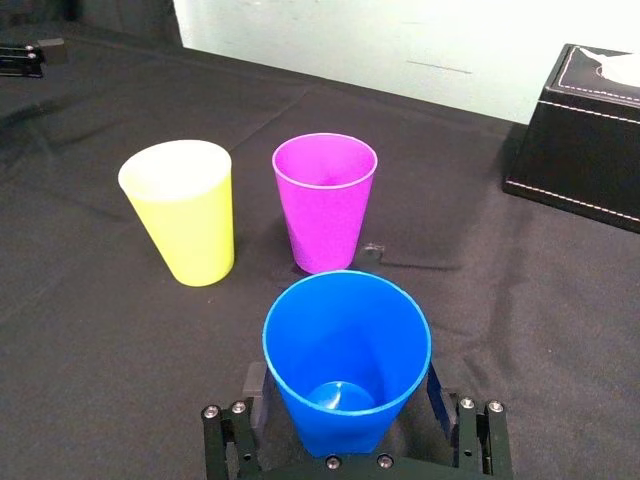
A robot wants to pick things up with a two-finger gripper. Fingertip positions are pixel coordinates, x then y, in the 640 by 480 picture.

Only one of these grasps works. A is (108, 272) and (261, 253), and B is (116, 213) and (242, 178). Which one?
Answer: B

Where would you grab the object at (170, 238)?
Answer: [[116, 224], [252, 192]]

